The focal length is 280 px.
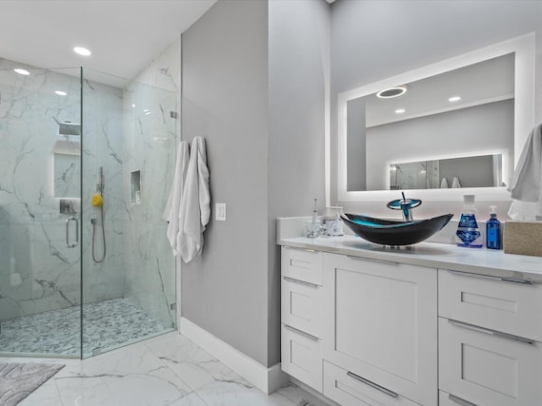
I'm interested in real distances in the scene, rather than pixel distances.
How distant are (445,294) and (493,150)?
91 cm

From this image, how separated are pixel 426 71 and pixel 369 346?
1602mm

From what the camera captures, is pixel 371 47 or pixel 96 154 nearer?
pixel 371 47

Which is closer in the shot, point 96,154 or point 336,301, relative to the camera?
point 336,301

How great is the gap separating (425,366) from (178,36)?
2.94 m

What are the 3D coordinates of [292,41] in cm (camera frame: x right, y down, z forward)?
(14, -106, 188)

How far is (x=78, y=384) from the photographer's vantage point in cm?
171

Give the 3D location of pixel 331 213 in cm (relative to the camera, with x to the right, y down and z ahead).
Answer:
(43, 7, 203)

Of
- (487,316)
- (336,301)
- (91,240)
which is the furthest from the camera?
(91,240)

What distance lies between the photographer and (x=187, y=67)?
7.98ft

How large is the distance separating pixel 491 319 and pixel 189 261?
1820 mm

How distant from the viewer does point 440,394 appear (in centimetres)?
115

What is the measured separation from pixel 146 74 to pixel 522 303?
3.51 metres

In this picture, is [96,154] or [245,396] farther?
[96,154]

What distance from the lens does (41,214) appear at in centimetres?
247

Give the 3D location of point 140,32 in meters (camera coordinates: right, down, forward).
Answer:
(-1.16, -1.51, 2.47)

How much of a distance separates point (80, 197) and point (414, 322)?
250cm

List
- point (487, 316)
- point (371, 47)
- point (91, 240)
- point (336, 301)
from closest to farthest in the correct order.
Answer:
point (487, 316) → point (336, 301) → point (371, 47) → point (91, 240)

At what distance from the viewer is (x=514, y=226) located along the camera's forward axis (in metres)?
1.30

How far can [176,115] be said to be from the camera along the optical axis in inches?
100

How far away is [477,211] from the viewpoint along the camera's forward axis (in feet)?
5.19

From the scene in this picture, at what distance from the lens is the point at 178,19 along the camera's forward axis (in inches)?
90.6

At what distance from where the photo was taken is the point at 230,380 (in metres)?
1.80
